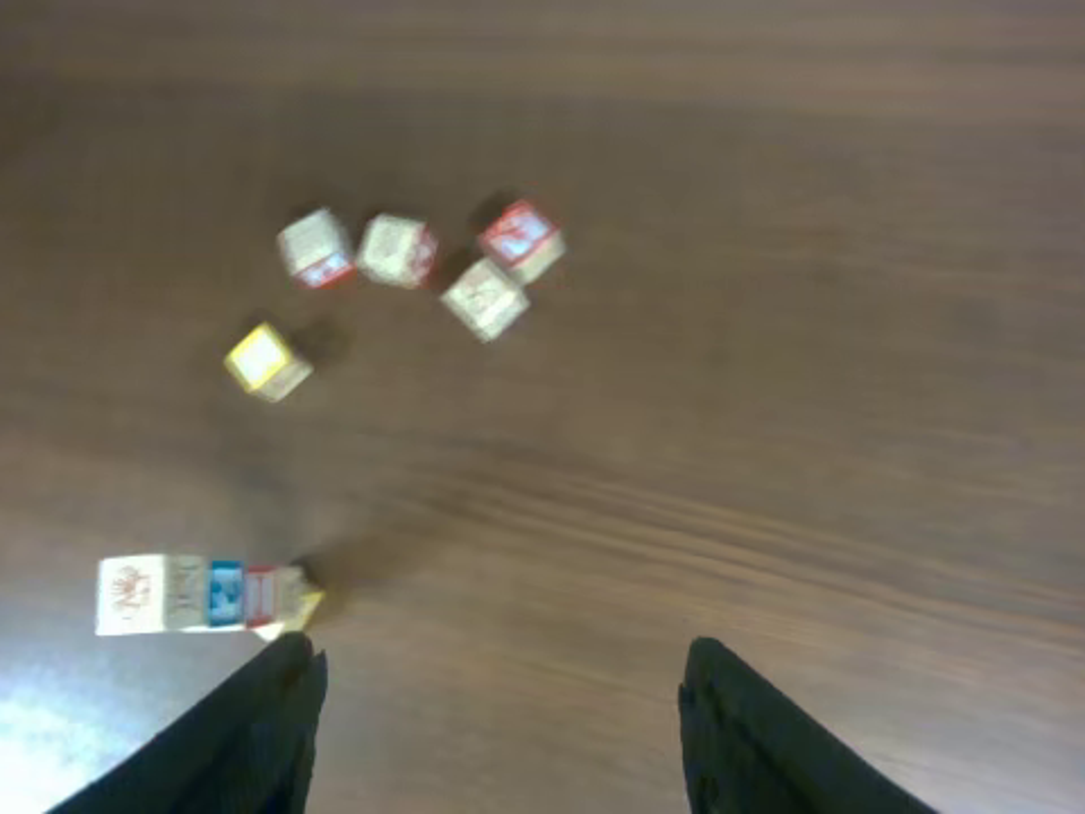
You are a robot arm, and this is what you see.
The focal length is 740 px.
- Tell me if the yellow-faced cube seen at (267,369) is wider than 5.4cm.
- No
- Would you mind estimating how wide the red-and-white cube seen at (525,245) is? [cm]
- Approximately 3.9cm.
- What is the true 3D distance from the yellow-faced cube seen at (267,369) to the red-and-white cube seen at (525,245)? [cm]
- roughly 16.7cm
